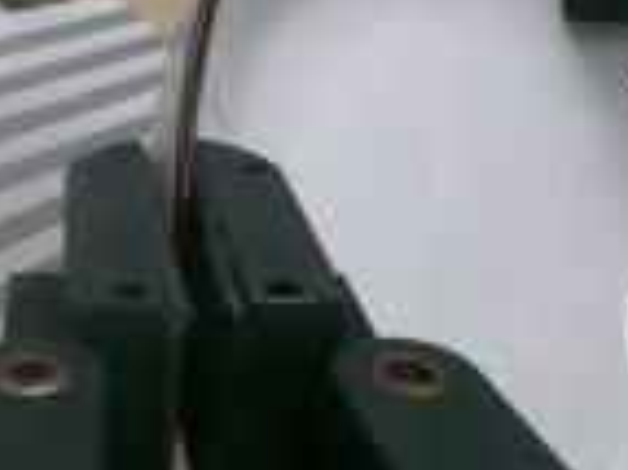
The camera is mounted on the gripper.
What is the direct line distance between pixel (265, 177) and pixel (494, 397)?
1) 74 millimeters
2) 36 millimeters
2)
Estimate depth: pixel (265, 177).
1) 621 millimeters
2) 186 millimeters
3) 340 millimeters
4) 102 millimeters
4)
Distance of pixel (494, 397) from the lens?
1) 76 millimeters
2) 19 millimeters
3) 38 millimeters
1)
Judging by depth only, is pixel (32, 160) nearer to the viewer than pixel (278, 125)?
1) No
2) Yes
1)
